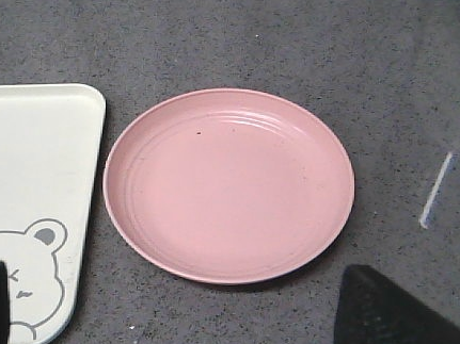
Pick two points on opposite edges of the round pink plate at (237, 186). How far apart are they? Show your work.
Physical size ≈ 19.8 cm
Endpoints: (104, 186), (353, 186)
Size in pixels = 353 - 104 = 249 px
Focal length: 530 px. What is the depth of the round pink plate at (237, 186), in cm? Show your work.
Distance = focal length * physical size / size in pixels = 530 * 19.8 / 249 = 42.1 cm
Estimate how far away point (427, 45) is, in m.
0.567
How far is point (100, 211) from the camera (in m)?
0.445
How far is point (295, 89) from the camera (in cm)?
53.1
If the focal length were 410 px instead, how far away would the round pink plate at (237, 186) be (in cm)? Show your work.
Distance = focal length * physical size / size in pixels = 410 * 19.8 / 249 = 32.6 cm
